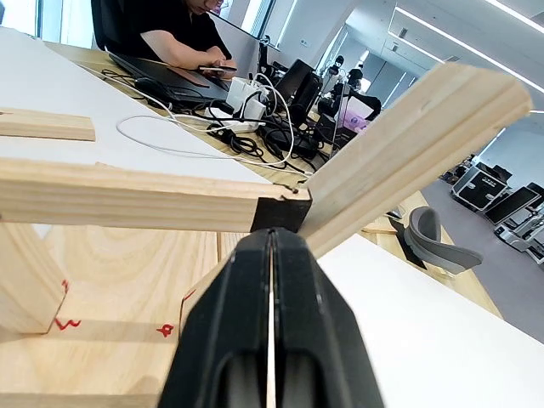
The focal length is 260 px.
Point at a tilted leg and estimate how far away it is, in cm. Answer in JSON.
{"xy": [408, 144], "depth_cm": 9.9}
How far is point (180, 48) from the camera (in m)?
0.990
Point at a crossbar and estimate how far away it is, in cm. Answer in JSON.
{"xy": [128, 198], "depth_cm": 10.2}
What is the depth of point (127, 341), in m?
0.179
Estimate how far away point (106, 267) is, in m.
0.207
